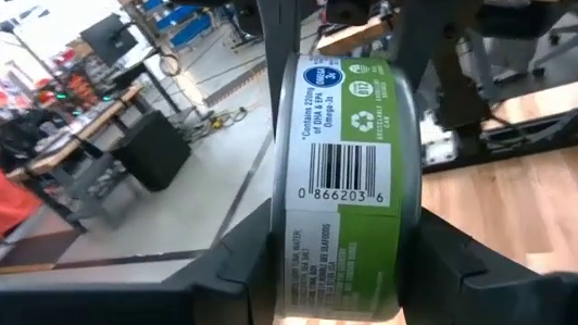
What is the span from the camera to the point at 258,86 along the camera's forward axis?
4479 millimetres

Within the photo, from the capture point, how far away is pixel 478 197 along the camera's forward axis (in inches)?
23.68

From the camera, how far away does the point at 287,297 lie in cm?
8.7

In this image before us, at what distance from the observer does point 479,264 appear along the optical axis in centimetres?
6.3

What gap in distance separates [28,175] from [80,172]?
39.4 cm

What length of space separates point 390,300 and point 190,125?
450.1 cm

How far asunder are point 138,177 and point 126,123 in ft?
2.274

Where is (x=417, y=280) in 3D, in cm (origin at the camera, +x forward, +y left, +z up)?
(7.7, -2.9, -2.6)

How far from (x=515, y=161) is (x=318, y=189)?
67.3 centimetres

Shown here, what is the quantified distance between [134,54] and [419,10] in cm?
431.2

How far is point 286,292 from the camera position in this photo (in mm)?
87

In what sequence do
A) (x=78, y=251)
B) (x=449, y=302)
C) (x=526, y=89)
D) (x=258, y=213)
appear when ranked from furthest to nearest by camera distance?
(x=78, y=251) > (x=526, y=89) > (x=258, y=213) > (x=449, y=302)

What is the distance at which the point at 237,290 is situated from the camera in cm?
5.6

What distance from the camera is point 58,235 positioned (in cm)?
401.6

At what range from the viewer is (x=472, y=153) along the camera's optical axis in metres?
0.649

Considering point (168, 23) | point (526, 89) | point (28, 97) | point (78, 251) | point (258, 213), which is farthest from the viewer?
point (168, 23)

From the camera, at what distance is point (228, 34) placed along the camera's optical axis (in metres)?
5.896

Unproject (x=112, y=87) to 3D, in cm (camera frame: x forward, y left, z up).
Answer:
(374.2, 186.0, 79.2)

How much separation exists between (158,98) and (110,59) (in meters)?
0.867

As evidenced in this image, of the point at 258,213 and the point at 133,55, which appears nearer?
the point at 258,213

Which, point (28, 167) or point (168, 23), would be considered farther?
point (168, 23)

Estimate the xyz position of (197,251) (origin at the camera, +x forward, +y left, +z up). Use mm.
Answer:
(2492, 638, -620)

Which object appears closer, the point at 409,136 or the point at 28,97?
the point at 409,136
